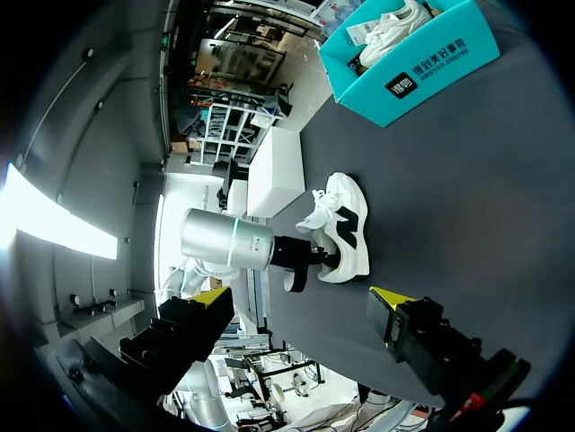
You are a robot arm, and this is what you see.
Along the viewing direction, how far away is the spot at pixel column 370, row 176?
44.7 cm

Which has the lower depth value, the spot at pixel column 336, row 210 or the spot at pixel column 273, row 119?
the spot at pixel column 336, row 210

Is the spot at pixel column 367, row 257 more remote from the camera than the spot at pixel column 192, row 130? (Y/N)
N

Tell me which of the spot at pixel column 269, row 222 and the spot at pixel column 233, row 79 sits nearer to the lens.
the spot at pixel column 269, row 222

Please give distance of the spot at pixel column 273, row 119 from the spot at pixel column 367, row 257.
355.1 cm

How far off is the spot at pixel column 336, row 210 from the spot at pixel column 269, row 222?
69.6 cm

